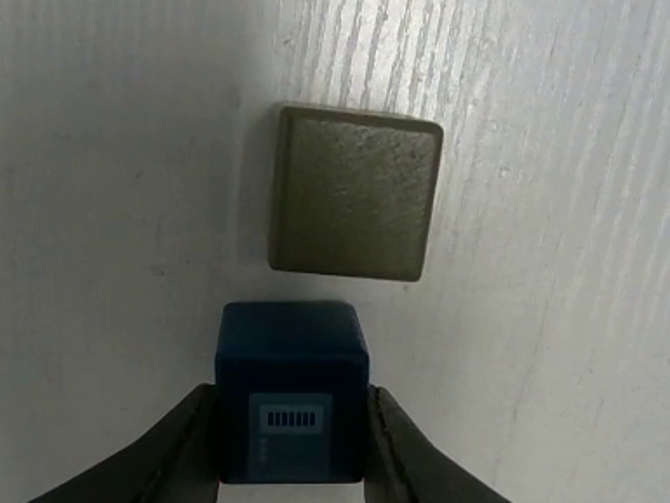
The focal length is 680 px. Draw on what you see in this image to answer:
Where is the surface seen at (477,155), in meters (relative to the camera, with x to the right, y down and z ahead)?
(0.031, -0.021, 0.154)

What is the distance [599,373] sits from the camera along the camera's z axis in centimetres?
17.1

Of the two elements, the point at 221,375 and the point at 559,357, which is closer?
the point at 221,375

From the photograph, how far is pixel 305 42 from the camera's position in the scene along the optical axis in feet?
0.47

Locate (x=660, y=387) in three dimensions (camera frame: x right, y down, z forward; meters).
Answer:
(0.084, 0.035, 0.173)

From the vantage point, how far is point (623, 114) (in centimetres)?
15.6

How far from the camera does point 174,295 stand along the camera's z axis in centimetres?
15.4

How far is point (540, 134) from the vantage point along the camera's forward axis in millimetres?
155

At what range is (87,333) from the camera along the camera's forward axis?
15.4 centimetres

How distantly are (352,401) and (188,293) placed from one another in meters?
0.05

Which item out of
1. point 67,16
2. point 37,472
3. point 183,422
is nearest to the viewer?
point 183,422

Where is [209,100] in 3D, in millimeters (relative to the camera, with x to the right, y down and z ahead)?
(-26, -31, 145)

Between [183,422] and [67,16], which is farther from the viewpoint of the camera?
[67,16]

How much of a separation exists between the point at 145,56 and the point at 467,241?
8.0 centimetres

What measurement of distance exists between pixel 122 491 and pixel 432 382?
9.7 cm

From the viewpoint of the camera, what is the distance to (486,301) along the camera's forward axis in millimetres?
163

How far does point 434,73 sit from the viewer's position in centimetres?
14.9

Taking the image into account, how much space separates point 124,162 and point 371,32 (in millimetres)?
58

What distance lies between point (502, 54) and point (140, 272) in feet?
0.30

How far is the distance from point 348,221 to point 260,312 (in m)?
0.04

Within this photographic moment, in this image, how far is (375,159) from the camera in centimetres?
12.2

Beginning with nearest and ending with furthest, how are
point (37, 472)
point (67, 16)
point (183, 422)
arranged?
point (183, 422) < point (67, 16) < point (37, 472)

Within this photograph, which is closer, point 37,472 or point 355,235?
point 355,235
